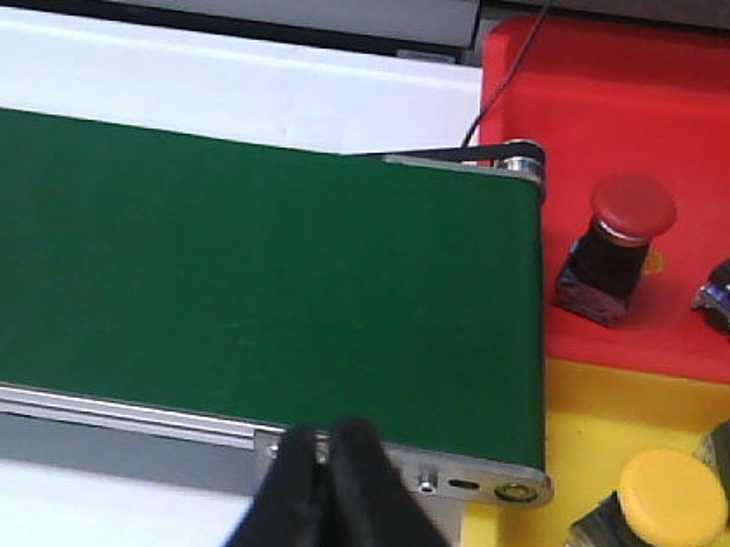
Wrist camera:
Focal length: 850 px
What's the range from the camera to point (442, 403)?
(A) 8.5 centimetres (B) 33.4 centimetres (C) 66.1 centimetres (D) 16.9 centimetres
(B)
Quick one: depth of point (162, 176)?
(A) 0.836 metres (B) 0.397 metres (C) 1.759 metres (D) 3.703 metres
(B)
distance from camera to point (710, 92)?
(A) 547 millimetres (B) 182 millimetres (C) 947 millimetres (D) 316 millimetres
(A)
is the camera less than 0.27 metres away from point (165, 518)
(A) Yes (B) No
(B)
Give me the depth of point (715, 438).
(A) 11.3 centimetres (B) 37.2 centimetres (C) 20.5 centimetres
(B)
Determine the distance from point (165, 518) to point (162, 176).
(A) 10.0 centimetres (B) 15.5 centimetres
(B)
